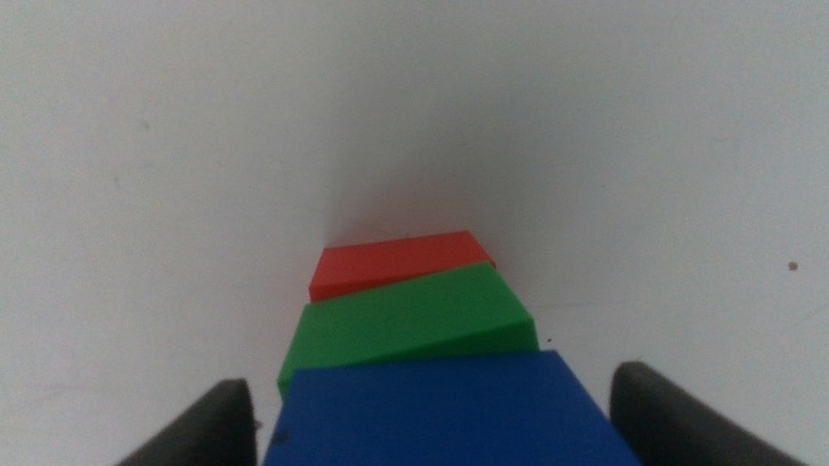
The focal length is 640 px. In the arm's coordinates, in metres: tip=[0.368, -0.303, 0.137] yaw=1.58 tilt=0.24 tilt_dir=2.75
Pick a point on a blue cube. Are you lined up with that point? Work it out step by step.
Blue cube: at (447, 436)
Spot straight below the gripper: (446, 414)
Offset right in the image ≈ -0.003 m
Offset up in the image ≈ 0.005 m (measured in the arm's xy plane; from this camera angle, the point appears below the landing spot)
Image right, in the arm's axes = (cos(yaw), sin(yaw)) = (cos(1.58), sin(1.58)) = (-0.009, 1.000)
Image up, in the arm's axes = (-sin(yaw), cos(yaw)) = (-1.000, -0.009)
Move = offset right × image right + offset up × image up = -0.003 × (-0.009, 1.000) + 0.005 × (-1.000, -0.009) = (-0.005, -0.003) m
Goal = tip + move = (0.368, -0.303) + (-0.005, -0.003) = (0.363, -0.306) m
Distance to move = √((-0.005)² + (-0.003)²) = 0.006 m
Lined up (within 0.02 m)? 0.006 < 0.02, so yes
